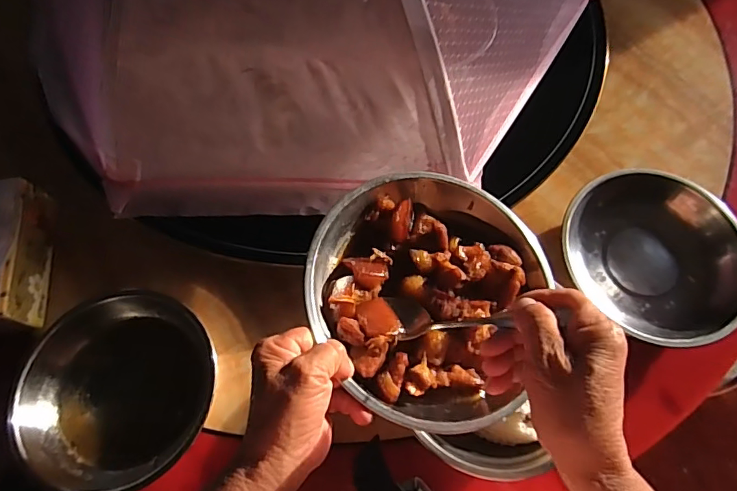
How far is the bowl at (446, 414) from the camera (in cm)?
39.9
